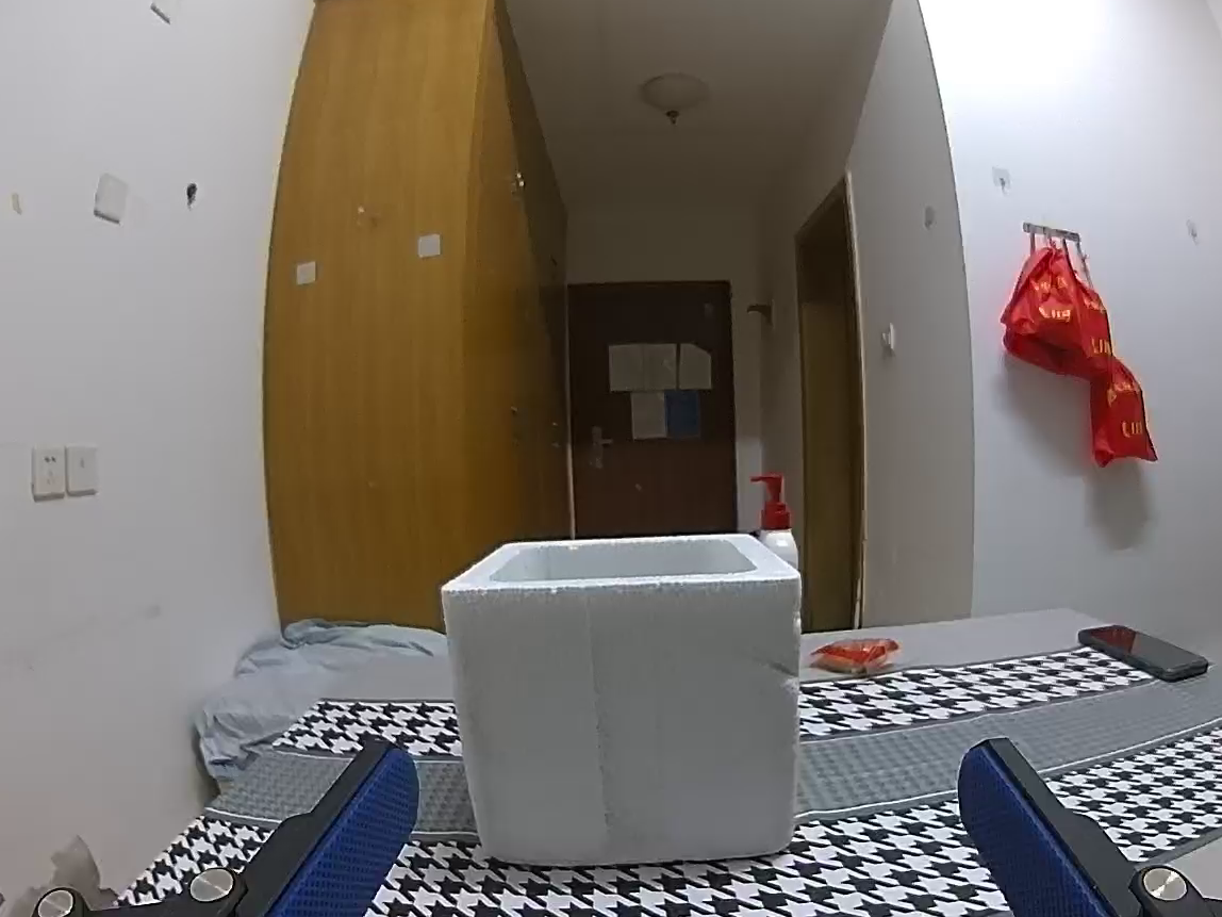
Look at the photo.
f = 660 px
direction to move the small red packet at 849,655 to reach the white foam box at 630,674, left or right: left
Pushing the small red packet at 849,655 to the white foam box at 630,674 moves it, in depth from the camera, closer
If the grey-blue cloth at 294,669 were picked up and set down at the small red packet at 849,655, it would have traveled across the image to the right.
